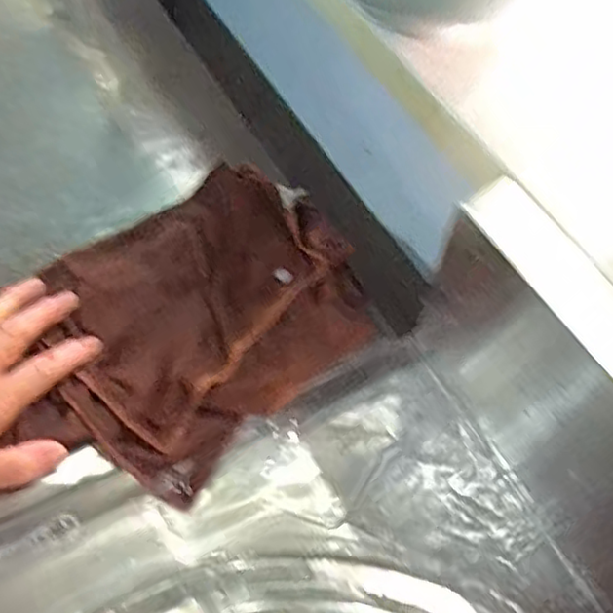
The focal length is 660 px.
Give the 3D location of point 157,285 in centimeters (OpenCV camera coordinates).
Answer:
(-10.4, -1.5, 46.1)

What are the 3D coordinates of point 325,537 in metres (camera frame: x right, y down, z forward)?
(0.012, 0.146, 0.415)

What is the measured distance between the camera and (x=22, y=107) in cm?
121.7

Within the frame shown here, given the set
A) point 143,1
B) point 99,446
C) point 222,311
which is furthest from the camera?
point 143,1

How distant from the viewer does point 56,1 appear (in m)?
1.05

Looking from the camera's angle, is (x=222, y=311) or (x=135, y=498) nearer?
(x=135, y=498)

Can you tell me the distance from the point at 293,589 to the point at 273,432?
10.7 cm

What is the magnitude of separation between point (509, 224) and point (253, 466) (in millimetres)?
216

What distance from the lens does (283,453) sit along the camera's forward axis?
431 millimetres

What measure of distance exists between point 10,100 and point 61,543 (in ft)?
3.35

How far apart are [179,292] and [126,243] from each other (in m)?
0.06

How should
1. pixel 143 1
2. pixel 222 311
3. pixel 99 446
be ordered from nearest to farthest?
pixel 99 446 < pixel 222 311 < pixel 143 1

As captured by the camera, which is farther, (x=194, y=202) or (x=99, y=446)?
(x=194, y=202)

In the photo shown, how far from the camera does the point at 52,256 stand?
0.47m

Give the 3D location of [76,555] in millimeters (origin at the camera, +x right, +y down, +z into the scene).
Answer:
(-139, 150, 391)

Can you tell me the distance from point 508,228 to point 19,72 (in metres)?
1.08

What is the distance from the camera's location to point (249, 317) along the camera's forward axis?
1.482 ft

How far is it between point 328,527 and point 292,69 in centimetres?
49.6

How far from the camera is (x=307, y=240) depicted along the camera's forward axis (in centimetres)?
48.6

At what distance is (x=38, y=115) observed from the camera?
49.19 inches

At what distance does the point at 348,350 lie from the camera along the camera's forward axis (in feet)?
1.53

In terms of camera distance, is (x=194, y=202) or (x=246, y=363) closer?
(x=246, y=363)

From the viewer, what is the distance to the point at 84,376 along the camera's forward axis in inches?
16.24
